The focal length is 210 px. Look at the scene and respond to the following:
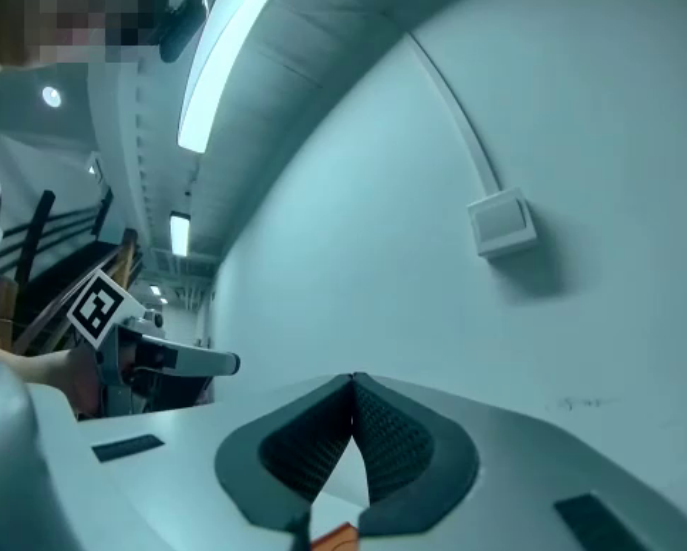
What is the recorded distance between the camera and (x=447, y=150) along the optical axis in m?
0.385

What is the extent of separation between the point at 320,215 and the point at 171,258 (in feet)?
11.968

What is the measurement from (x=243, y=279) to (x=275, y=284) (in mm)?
722

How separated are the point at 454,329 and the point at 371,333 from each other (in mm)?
198

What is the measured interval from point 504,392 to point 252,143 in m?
1.961

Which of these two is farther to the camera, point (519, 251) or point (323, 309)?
point (323, 309)

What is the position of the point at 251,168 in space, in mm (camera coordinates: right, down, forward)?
(-831, -947, 1727)

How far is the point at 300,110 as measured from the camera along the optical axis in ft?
4.040

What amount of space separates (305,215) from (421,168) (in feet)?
1.803

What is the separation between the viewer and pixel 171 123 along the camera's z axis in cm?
114.1

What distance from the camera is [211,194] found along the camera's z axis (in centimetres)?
200.5

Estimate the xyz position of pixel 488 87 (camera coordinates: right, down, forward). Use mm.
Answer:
(301, -394, 307)

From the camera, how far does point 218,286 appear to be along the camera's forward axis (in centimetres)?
280.1

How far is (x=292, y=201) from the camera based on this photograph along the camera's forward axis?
1015mm

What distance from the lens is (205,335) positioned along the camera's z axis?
330.4 cm

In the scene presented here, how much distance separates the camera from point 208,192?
1.970 meters

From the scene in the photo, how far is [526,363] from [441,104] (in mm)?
558

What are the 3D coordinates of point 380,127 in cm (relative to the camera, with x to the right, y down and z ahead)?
(10.9, -44.6, 56.5)

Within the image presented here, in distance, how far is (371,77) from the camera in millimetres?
646

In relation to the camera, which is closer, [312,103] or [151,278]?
[312,103]

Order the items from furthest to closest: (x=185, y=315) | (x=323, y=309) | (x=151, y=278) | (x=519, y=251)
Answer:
(x=185, y=315)
(x=151, y=278)
(x=323, y=309)
(x=519, y=251)

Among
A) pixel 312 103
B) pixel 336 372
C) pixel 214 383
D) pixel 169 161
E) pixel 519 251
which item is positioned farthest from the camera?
pixel 214 383

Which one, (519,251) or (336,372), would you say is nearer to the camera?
(519,251)
